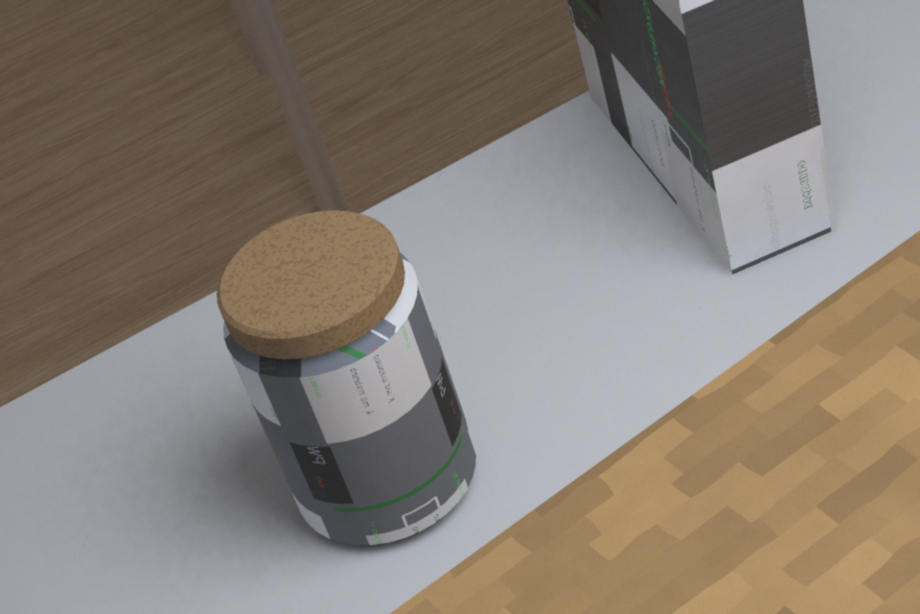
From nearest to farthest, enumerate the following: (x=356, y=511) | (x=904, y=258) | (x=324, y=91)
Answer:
(x=356, y=511)
(x=904, y=258)
(x=324, y=91)

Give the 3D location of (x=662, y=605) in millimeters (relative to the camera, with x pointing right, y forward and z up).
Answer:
(80, 737, -118)

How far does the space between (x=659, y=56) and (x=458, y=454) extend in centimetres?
20.1

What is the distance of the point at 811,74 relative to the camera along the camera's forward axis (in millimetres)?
816

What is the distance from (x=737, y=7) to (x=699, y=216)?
0.131m

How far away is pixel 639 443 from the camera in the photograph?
80.5cm

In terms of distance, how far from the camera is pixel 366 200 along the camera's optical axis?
2.066 m

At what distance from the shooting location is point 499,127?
210.7 cm

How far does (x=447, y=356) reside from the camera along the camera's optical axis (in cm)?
87.7

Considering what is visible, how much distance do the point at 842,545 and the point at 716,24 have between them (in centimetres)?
22.2

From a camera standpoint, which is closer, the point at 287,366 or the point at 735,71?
the point at 287,366

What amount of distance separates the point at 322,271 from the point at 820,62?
356 mm

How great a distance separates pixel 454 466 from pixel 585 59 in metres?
0.279

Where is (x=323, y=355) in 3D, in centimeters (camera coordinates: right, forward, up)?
(-5.3, 72.5, -1.9)

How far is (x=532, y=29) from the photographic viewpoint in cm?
223.8

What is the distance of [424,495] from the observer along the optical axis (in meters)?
0.781

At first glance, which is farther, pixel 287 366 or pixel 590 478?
pixel 590 478

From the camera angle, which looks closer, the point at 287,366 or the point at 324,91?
the point at 287,366

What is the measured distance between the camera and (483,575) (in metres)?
0.772

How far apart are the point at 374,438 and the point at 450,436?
44mm

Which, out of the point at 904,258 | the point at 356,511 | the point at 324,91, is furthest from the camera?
the point at 324,91

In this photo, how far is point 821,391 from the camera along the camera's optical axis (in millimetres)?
801

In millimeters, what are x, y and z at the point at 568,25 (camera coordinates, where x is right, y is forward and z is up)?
(130, 2225, 335)
